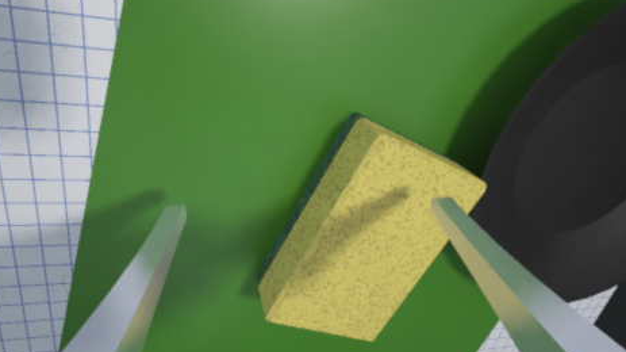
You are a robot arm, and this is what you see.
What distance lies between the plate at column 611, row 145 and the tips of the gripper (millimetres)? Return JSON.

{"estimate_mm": 183}

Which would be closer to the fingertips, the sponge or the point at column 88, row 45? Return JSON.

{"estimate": "sponge"}

